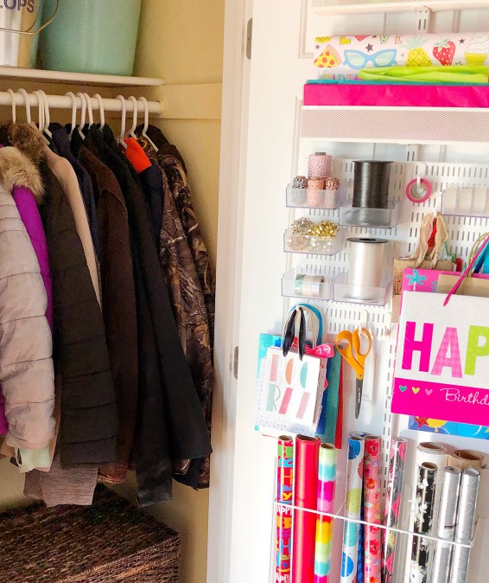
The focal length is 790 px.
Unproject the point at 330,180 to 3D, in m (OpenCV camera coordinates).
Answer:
(0.18, -0.24, 1.71)

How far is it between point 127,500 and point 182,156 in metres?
1.15

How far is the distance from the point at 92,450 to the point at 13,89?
3.67 ft

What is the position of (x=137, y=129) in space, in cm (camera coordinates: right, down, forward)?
(-32, -48, 238)

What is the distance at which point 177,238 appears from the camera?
2142mm

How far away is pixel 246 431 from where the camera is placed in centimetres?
198

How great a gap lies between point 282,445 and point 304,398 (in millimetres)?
142

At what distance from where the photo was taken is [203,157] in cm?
226

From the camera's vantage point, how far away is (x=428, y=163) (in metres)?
1.68

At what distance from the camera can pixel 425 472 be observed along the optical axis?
5.53 feet

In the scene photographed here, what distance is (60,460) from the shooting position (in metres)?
1.88

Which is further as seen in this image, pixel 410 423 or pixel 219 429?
pixel 219 429

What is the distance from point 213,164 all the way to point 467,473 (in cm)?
110

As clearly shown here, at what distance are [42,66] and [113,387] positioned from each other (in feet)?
3.25

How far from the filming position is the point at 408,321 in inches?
63.6

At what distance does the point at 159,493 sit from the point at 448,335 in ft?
2.95

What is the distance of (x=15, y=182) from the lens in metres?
1.81

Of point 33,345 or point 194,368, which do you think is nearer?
point 33,345

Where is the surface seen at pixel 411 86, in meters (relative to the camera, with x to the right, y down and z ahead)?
(0.33, -0.40, 1.58)

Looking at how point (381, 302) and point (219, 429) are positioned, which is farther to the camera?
point (219, 429)

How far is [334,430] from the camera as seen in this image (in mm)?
1835
